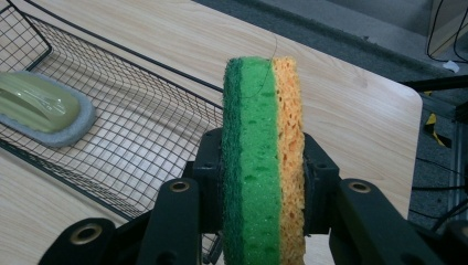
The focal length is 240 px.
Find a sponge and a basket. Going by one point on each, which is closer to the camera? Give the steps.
Sponge: at (262, 145), depth ~ 7.1 cm
Basket: at (134, 151), depth ~ 31.8 cm
Depths: 7.1 < 31.8
Answer: sponge
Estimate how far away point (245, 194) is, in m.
0.069
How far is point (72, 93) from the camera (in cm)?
32.3
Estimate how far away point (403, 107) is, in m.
0.383
